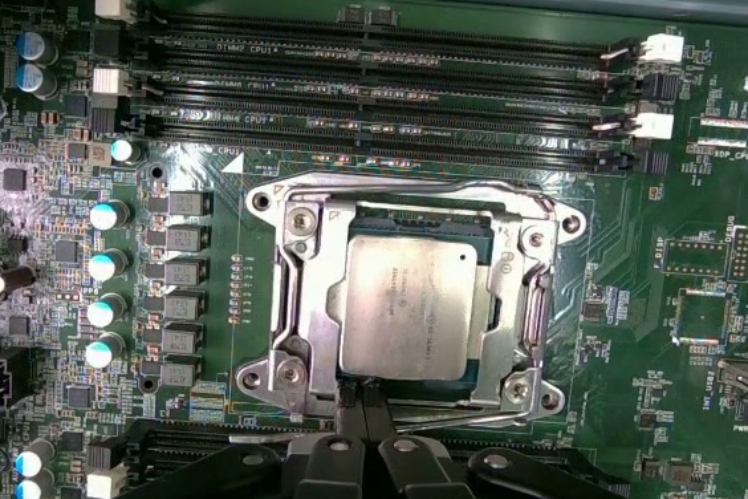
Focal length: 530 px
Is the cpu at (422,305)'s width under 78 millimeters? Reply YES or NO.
YES

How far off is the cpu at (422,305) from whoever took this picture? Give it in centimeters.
It's roughly 15.6 centimeters from the lens.

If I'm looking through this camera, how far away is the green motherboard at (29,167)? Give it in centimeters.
16.0 centimeters, roughly.

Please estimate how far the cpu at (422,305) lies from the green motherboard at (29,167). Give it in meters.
Best guess: 0.127 meters.

